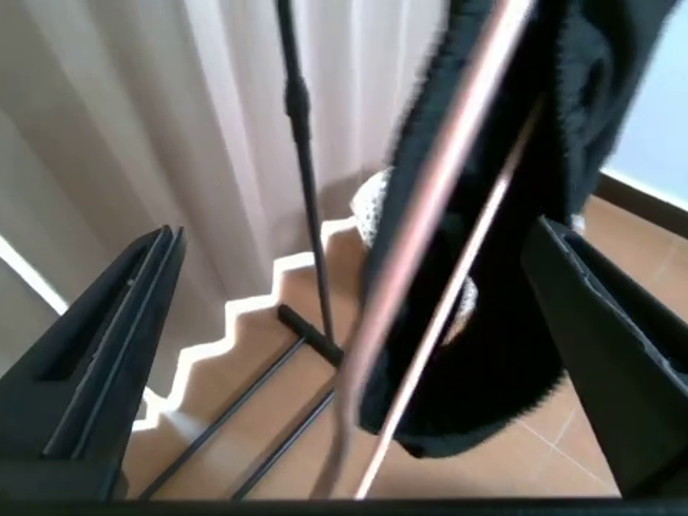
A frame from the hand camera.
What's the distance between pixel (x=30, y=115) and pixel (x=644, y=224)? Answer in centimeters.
I get 163.0 centimeters.
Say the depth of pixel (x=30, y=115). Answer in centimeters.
The camera is 61.8 centimeters from pixel (x=30, y=115).
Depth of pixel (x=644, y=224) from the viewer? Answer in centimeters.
149.7 centimeters.
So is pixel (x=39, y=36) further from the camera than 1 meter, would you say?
No
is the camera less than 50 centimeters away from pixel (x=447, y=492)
No
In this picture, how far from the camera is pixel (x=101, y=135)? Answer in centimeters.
The camera is 71.2 centimeters from pixel (x=101, y=135).
